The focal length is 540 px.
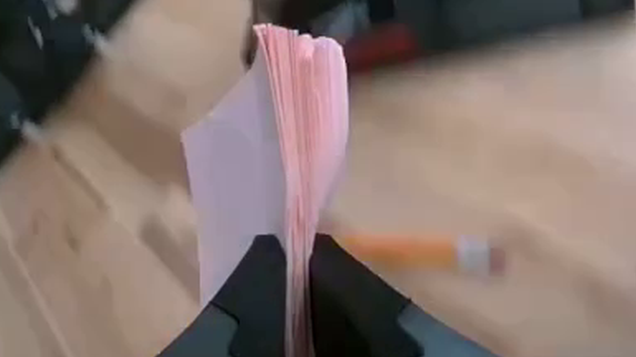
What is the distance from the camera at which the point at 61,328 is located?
352 millimetres

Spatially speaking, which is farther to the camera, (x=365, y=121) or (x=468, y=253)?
(x=365, y=121)

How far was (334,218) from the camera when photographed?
0.970 ft

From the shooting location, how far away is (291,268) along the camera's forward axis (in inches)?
3.57

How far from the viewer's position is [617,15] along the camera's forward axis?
278 mm

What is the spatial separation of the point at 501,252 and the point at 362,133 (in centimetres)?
10.3

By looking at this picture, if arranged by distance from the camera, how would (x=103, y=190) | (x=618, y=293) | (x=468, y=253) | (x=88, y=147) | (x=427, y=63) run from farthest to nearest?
(x=88, y=147)
(x=103, y=190)
(x=427, y=63)
(x=468, y=253)
(x=618, y=293)

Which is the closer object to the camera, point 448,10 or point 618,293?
point 618,293

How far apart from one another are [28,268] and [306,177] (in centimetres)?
37.7

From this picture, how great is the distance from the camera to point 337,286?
0.269 feet

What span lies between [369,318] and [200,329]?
22 millimetres

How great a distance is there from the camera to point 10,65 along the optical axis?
46.6 cm

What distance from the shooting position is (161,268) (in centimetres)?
33.6

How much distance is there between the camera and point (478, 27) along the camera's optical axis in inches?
12.04

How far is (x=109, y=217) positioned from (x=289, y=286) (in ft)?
1.098

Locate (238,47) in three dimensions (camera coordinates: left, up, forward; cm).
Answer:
(6.2, 10.1, 40.6)

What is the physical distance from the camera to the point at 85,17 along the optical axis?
52.0 centimetres

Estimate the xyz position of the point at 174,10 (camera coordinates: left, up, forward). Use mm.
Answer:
(132, 153, 475)

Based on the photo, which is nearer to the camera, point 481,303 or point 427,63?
point 481,303

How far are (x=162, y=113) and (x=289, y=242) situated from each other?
1.114ft

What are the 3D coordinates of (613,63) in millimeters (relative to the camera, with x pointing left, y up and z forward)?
(-136, 54, 267)

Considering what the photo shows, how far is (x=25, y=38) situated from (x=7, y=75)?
1.52 inches

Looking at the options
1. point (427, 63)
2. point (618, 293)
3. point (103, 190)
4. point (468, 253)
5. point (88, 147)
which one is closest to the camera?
point (618, 293)
